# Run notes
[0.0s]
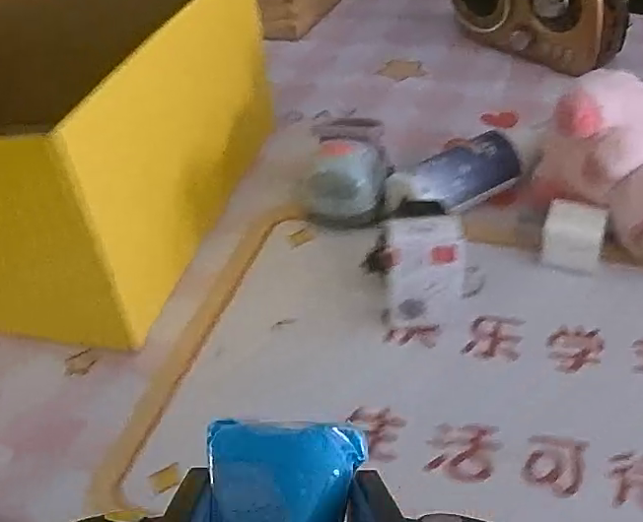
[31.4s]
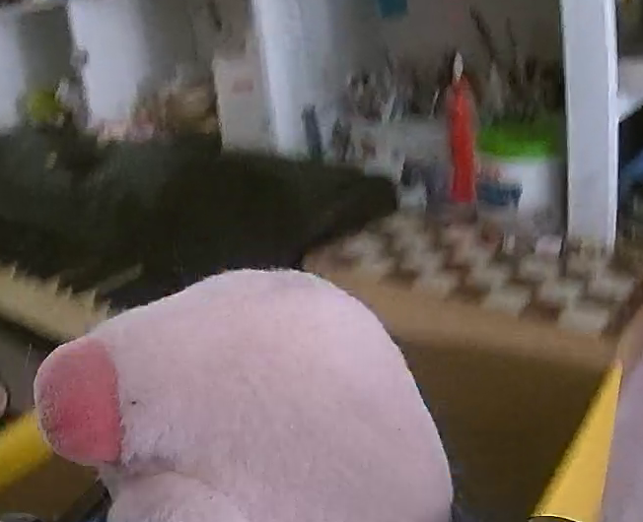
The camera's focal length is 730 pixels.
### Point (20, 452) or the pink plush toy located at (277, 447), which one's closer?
The pink plush toy located at (277, 447).

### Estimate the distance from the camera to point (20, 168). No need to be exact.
Roughly 1072 millimeters.

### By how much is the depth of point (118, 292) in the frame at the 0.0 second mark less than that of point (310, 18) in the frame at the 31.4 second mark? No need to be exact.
587 millimeters.

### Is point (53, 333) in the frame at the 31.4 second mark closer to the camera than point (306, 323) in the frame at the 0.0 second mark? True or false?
False.

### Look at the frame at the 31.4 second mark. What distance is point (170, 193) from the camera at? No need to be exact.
Roughly 840 millimeters.

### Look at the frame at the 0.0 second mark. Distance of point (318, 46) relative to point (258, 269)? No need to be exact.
Roughly 279 millimeters.

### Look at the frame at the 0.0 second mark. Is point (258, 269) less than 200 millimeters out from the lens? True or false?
False.

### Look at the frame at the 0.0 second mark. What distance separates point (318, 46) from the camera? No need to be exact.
Roughly 586 millimeters.

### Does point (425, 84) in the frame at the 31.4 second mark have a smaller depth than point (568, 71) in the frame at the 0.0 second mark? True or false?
False.

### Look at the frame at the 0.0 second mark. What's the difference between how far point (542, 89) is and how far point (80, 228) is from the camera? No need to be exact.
Roughly 212 millimeters.

